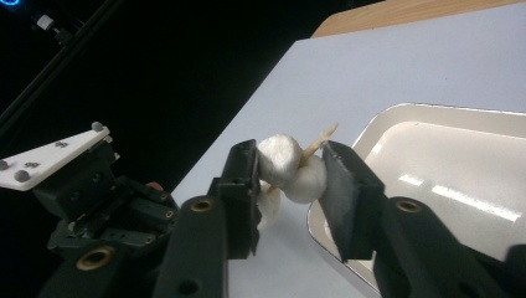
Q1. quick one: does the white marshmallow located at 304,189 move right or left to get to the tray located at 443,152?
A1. right

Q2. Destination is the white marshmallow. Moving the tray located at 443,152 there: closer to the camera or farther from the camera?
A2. closer

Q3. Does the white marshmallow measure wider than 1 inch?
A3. no

